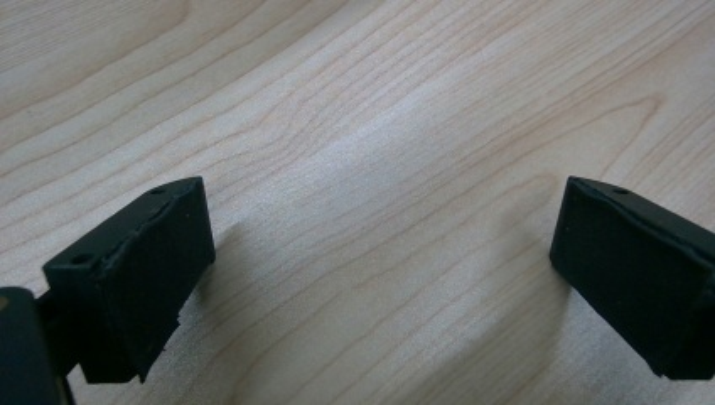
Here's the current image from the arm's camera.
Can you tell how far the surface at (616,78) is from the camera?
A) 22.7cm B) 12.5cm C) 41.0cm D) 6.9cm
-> B
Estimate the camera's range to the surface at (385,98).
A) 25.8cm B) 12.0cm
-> B
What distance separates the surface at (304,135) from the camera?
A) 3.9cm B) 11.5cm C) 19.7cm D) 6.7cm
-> B
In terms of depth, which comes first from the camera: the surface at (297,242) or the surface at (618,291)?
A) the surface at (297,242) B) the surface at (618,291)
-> B
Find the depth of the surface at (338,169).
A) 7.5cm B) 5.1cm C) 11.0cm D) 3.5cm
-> C
